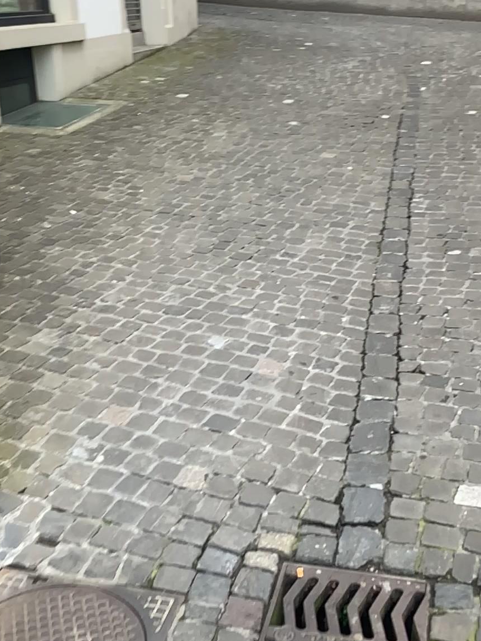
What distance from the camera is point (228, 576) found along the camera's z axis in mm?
2295

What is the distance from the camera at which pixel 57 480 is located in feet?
8.77

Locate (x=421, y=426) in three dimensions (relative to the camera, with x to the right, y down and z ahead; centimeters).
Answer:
(59, 35, 291)

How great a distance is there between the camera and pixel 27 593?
225 cm

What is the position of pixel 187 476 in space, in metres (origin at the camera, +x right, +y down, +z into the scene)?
(-0.16, 0.48, 2.70)

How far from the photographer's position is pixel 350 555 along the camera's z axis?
7.71 feet

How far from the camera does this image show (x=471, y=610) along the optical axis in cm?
213

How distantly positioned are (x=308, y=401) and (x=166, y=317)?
853 mm

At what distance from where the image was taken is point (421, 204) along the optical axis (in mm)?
4924

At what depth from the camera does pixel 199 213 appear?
16.0ft

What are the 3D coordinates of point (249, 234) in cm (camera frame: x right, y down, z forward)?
(5, -44, 457)

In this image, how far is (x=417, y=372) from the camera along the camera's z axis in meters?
3.24

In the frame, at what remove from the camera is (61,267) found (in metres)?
4.17
